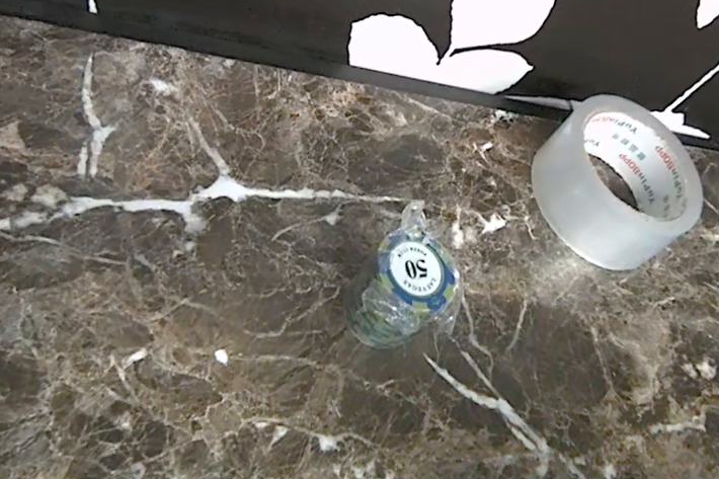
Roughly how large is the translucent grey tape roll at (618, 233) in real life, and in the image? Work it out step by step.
Physical size: about 9.2 cm
Edges: (562, 127), (670, 244)
Apparent size = sqrt((670 - 562)^2 + (244 - 127)^2) = 159 px
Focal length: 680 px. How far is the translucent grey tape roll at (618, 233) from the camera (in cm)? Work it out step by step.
Depth = focal length * physical size / apparent size = 680 * 9.2 / 159 = 39.3 cm
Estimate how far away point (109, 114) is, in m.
0.354
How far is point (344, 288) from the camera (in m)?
0.355
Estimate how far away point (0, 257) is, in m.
0.297
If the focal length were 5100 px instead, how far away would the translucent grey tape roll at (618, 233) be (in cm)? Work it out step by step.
Depth = focal length * physical size / apparent size = 5100 * 9.2 / 159 = 295.1 cm
